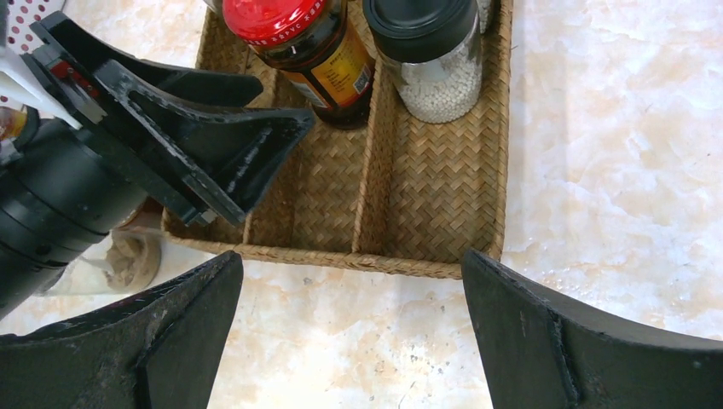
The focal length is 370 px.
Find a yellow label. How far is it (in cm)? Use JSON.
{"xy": [342, 74], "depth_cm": 25.1}
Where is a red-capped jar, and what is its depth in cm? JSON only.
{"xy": [299, 34], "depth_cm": 21.1}
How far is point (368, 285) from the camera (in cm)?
28.9
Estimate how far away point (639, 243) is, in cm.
23.6
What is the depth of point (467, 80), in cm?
25.2
